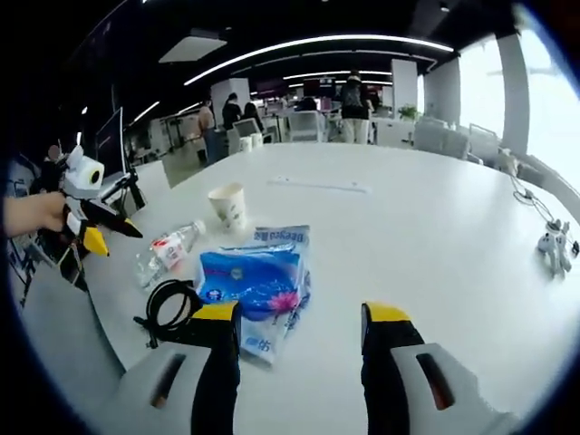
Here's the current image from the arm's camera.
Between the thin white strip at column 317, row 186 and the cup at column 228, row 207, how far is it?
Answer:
10.3 inches.
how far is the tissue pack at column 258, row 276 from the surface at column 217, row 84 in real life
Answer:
254.3 inches.
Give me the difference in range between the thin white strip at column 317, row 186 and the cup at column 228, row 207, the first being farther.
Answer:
7.2 inches.
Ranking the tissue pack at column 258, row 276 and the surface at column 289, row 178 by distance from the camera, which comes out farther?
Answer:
The surface at column 289, row 178.
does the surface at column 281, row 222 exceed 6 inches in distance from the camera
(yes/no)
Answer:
Yes.
